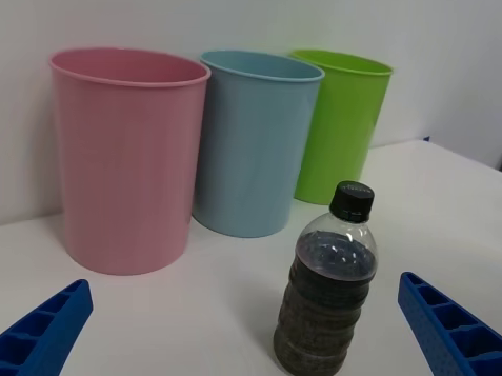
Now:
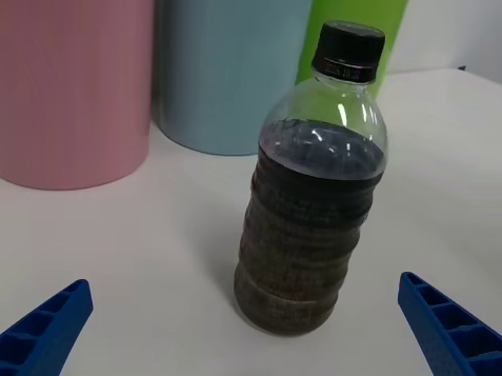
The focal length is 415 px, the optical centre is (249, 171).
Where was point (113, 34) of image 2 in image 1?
[177, 164]
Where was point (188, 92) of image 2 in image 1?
[220, 191]
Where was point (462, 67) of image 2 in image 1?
[427, 138]
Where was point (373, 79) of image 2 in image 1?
[367, 218]
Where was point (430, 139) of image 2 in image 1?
[404, 212]
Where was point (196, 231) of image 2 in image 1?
[237, 304]
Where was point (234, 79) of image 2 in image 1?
[255, 182]
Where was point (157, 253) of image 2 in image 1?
[213, 323]
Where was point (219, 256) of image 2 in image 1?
[258, 323]
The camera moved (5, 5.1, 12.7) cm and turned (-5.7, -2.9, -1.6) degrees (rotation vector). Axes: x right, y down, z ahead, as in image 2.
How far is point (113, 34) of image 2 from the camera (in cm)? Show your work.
In image 1: (177, 164)
Lens distortion: small
Without the rotation = (177, 164) rotated by (5.7, 2.9, 1.6) degrees = (199, 121)
Parallax in y = 121 - 34 = 87 px
Pixels from centre = 121 - 171 = -50 px
Depth = (focal length * move down - pixels from centre * move ahead) / parallax = (415 * 5.1 - (-50) * 12.7) / 87 = (2116.5 - (-635)) / 87 = 2751.5 / 87 = 31.6 cm
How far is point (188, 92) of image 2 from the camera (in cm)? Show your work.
In image 1: (220, 191)
Lens distortion: small
Without the rotation = (220, 191) rotated by (5.7, 2.9, 1.6) degrees = (241, 149)
Parallax in y = 149 - 92 = 57 px
Pixels from centre = 149 - 171 = -22 px
Depth = (focal length * move down - pixels from centre * move ahead) / parallax = (415 * 5.1 - (-22) * 12.7) / 57 = (2116.5 - (-279.4)) / 57 = 2395.9 / 57 = 42.0 cm
